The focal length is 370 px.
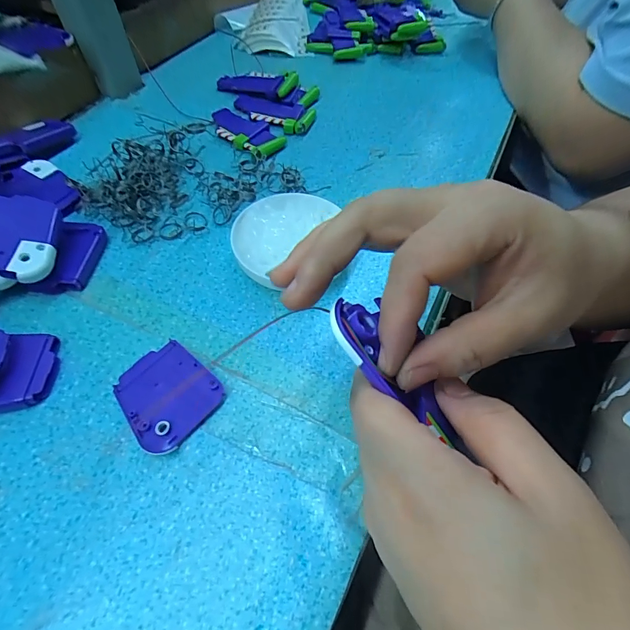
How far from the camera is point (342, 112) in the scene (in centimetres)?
41.5

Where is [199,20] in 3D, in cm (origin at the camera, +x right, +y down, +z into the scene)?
(-16.6, -42.4, 53.7)

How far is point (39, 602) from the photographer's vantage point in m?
0.17

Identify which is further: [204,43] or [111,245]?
[204,43]

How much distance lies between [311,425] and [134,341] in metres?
0.13

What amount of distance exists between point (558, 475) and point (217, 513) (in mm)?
160

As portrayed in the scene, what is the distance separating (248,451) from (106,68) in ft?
1.42

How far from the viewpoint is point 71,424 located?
217 millimetres

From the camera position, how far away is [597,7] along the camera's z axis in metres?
0.38

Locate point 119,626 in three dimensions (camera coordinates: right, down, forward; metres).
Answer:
(-0.088, 0.141, 0.169)

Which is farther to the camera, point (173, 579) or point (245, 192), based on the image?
point (245, 192)

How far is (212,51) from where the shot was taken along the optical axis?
19.02 inches

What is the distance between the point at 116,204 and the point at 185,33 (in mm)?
348

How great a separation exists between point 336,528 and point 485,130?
16.17 inches

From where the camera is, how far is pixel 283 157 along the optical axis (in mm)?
363

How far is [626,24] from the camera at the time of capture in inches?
12.50

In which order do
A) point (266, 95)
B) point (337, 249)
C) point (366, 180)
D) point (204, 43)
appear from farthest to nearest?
point (204, 43), point (266, 95), point (366, 180), point (337, 249)

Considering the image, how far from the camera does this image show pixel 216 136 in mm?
378

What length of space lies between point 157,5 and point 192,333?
431mm

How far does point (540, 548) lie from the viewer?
94 millimetres

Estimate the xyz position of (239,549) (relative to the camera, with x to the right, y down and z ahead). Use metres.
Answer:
(-0.038, 0.118, 0.187)

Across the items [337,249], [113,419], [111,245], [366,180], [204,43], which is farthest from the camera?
[204,43]
